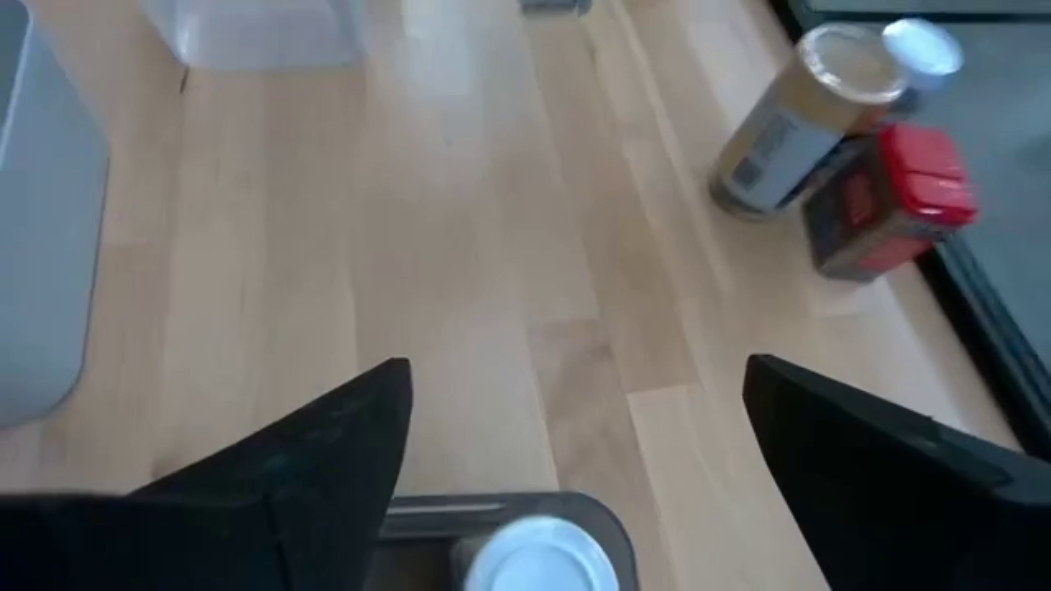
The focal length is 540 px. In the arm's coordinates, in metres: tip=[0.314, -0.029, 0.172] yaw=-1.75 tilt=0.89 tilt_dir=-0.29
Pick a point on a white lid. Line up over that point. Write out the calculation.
White lid: pixel (542, 555)
Where the gripper would land: (494, 512)
Gap right in the image ≈ 0.004 m
Gap up in the image ≈ -0.027 m
Image right, in the arm's axes = (cos(yaw), sin(yaw)) = (cos(-1.75), sin(-1.75)) = (-0.178, -0.984)
Image up, in the arm's axes = (-sin(yaw), cos(yaw)) = (0.984, -0.178)
Move = gap right × image right + gap up × image up = 0.004 × (-0.178, -0.984) + (-0.027) × (0.984, -0.178) = (-0.027, 0.001) m
Target = tip + move = (0.314, -0.029) + (-0.027, 0.001) = (0.287, -0.028) m
Length of the move = √((-0.027)² + 0.001²) = 0.027 m
Already lined up (within 0.02 m)? 0.027 ≥ 0.02, so no
